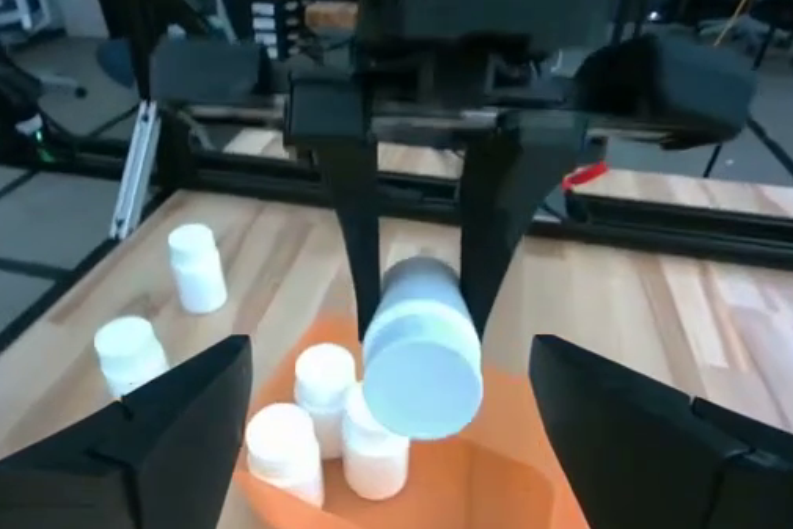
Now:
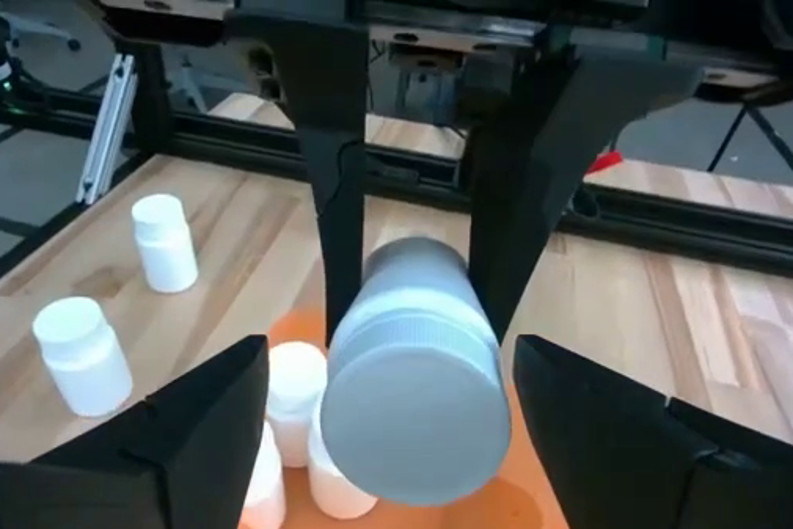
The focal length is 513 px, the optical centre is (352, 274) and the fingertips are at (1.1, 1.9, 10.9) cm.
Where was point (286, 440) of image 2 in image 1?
[324, 430]
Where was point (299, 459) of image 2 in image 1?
[335, 448]
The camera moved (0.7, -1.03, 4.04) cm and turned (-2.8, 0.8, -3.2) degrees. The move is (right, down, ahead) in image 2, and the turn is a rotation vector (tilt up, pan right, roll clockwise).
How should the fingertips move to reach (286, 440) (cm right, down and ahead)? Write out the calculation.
In image 1: (324, 430)
Lens distortion: small
With the camera's turn undone = (324, 430) rotated by (2.8, -0.8, 3.2) degrees = (309, 401)
Disparity in y = 401 − 440 = -39 px
Pixels from centre = 401 − 274 = 127 px
Depth = (focal length × move down − pixels from centre × move ahead) / disparity = (513 × (-1.03) − 127 × 4.04) / (-39) = (-528.39 − 513.08) / (-39) = -1041.47 / (-39) = 26.7 cm
Right of the camera = (x − centre x) × depth / focal length = (286 − 352) × 26.7 / 513 = -3.4 cm
Down from the camera = (y − centre y) × depth / focal length = (440 − 274) × 26.7 / 513 = 8.6 cm
Offset = (right, down, depth) − fingertips = (-3.4, 8.6, 26.7) − (1.1, 1.9, 10.9) = (-4.5, 6.7, 15.8) cm
Between the fingers? no
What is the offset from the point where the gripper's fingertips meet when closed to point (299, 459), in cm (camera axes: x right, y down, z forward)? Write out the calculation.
In image 1: (335, 448)
Lens distortion: small
With the camera's turn undone = (335, 448) rotated by (2.8, -0.8, 3.2) degrees = (319, 419)
Disparity in y = 419 − 459 = -40 px
Pixels from centre = 419 − 274 = 145 px
Depth = (focal length × move down − pixels from centre × move ahead) / disparity = (513 × (-1.03) − 145 × 4.04) / (-40) = (-528.39 − 585.8) / (-40) = -1114.19 / (-40) = 27.9 cm
Right of the camera = (x − centre x) × depth / focal length = (299 − 352) × 27.9 / 513 = -2.9 cm
Down from the camera = (y − centre y) × depth / focal length = (459 − 274) × 27.9 / 513 = 10.1 cm
Offset = (right, down, depth) − fingertips = (-2.9, 10.1, 27.9) − (1.1, 1.9, 10.9) = (-4.0, 8.2, 17.0) cm
Between the fingers? no
